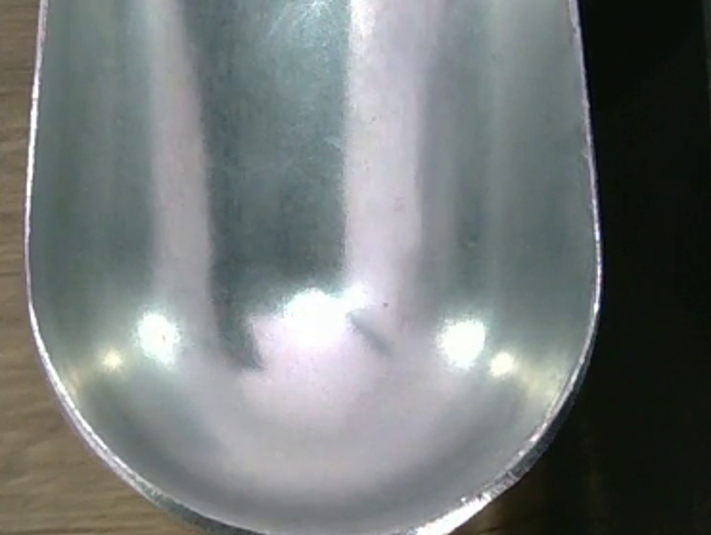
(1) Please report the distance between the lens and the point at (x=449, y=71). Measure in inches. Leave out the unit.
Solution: 4.1
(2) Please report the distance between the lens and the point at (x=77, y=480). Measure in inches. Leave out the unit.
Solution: 4.9
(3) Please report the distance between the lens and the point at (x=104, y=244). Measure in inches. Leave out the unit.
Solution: 3.9
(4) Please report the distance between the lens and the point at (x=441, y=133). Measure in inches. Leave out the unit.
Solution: 4.0
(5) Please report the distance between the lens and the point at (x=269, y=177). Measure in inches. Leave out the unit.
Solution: 4.1
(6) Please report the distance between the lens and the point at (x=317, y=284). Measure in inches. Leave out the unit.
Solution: 4.1
